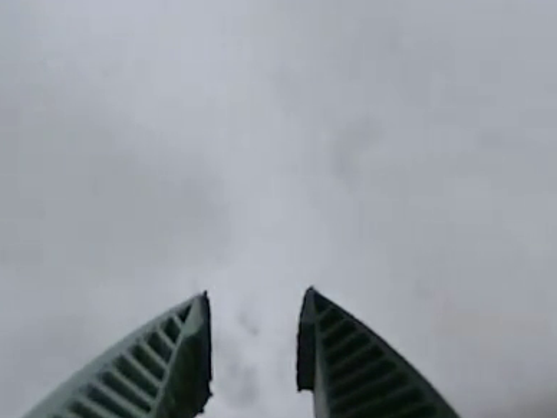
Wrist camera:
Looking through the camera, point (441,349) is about 7 inches away.
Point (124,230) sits 6 inches from the camera.
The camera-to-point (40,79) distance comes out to 6 inches.
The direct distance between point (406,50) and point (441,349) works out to 3 inches.
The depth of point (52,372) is 6 inches.
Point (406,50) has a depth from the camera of 7 inches.
